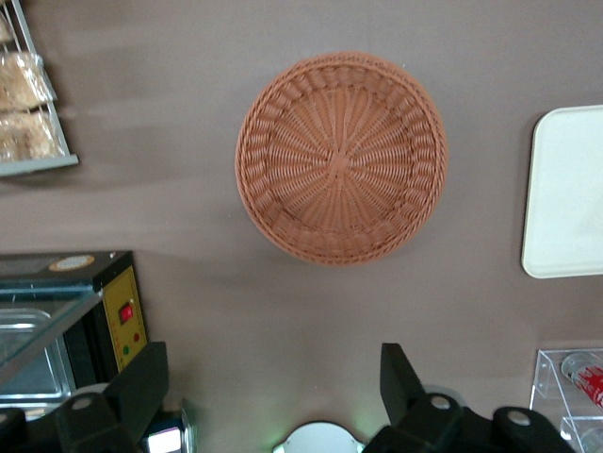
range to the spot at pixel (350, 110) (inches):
20.7
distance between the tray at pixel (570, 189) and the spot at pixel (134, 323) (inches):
28.6
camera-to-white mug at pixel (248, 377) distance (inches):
Can't see any white mug.
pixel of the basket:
(341, 158)
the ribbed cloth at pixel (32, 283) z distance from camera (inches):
Not in frame.
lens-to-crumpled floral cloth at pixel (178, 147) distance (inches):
No crumpled floral cloth visible.
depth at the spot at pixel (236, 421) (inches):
27.7
